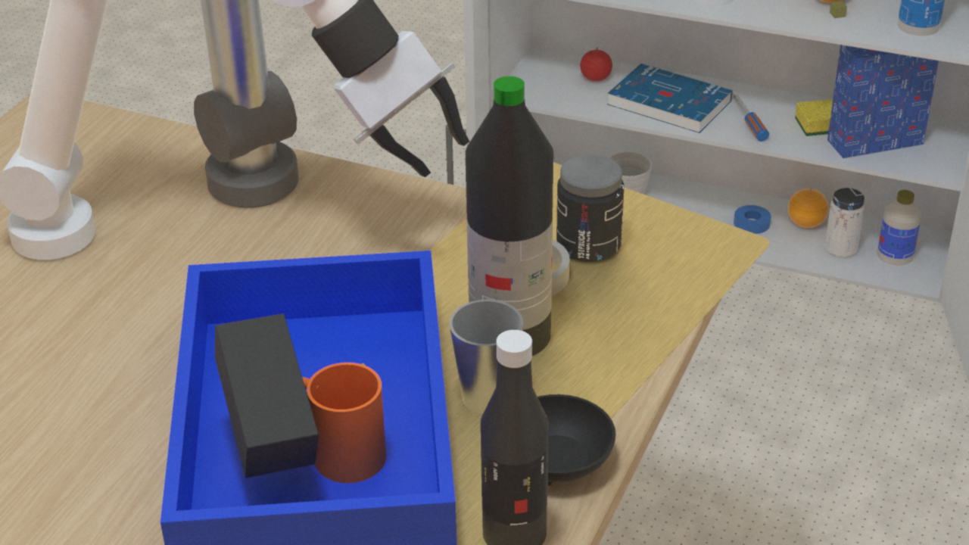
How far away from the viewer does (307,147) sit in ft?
10.813

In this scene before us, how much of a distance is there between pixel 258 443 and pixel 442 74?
1.593ft

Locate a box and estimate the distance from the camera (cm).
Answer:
(265, 395), 145.5 cm

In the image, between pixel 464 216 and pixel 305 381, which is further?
pixel 464 216

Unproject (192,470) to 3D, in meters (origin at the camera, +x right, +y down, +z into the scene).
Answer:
(-0.282, 0.191, 1.526)

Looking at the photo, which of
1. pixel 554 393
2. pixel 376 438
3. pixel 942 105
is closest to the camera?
pixel 376 438

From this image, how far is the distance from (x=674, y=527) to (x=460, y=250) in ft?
2.580

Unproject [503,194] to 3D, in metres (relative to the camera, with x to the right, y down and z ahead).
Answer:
(0.019, -0.077, 1.546)

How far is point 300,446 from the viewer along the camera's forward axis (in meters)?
1.447

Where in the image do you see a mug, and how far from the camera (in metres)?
(350, 430), 1.485 metres

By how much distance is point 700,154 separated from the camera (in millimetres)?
3121

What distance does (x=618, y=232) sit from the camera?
5.912ft

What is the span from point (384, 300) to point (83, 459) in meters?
0.364

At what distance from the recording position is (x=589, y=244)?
70.45 inches

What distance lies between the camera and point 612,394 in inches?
64.09

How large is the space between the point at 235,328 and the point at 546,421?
31.9 cm

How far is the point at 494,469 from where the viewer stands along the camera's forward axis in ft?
4.572

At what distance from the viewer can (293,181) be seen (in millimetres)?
1925

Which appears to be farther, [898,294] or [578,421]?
[898,294]
